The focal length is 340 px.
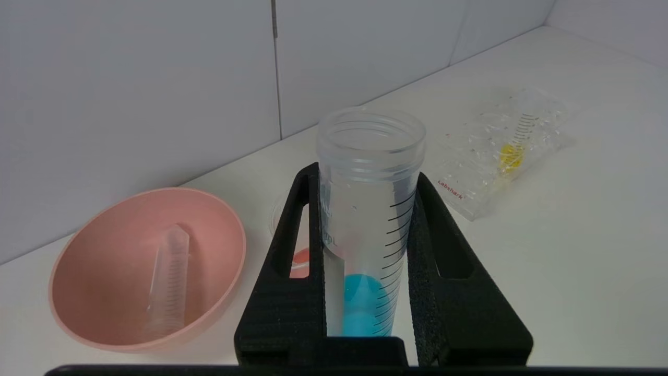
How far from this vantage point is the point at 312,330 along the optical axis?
0.068 metres

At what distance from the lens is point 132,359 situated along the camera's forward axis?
0.302 meters

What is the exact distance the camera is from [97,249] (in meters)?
0.302

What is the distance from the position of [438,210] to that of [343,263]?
3.6cm

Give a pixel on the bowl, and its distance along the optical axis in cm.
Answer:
[104, 314], 28.8 cm

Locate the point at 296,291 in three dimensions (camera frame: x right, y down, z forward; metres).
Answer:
(-0.008, 0.024, 0.076)

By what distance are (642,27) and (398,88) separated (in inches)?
23.13

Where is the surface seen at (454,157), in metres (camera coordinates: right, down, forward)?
(0.179, -0.040, 0.487)

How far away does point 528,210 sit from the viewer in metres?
0.435

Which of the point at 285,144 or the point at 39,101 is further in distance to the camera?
the point at 285,144

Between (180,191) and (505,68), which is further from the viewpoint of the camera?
(505,68)

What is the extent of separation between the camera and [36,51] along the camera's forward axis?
25.9 cm

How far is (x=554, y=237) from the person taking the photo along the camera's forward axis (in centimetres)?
40.8

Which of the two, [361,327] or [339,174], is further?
[361,327]

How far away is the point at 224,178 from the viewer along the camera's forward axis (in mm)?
444

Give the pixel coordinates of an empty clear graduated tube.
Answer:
[169, 271]

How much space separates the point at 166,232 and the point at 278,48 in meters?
0.242

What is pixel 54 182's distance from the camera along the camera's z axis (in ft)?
1.081

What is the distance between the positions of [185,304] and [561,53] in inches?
34.49
